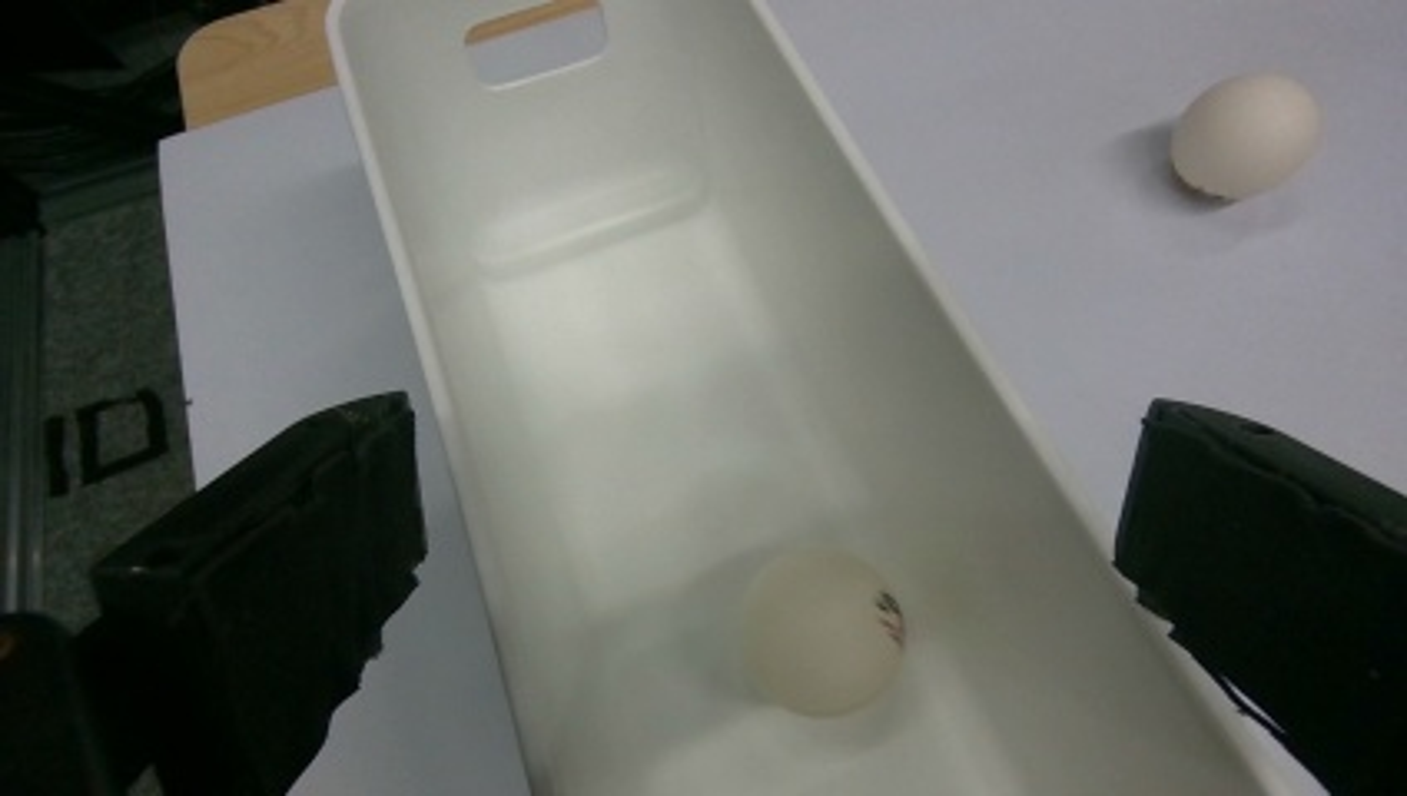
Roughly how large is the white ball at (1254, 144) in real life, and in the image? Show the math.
Real size ≈ 3.9 cm
Edges: (1203, 93), (1288, 178)
Size in the image = √((1288 - 1203)² + (178 - 93)²) = 120 px
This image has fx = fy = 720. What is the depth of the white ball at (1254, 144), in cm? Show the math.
Depth = focal length · real size / size in the image = 720 · 3.9 / 120 = 23.4 cm
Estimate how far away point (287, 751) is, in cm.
6.4
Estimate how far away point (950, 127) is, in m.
0.27
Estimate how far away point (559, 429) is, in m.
0.23
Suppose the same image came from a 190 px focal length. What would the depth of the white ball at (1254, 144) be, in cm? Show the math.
Depth = focal length · real size / size in the image = 190 · 3.9 / 120 = 6.2 cm
